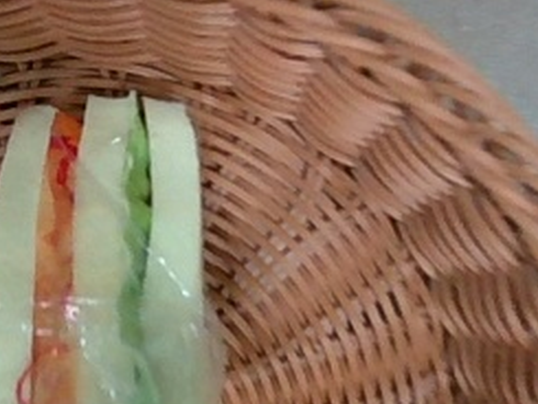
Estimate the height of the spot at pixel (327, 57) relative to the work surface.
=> 1.4 inches
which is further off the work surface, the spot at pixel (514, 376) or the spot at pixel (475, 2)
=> the spot at pixel (514, 376)
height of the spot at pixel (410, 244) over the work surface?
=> 0.8 inches
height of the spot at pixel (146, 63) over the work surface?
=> 0.8 inches
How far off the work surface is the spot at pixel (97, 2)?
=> 1.4 inches
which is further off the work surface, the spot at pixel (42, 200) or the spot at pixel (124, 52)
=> the spot at pixel (42, 200)
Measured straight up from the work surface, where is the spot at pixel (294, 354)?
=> 0.6 inches
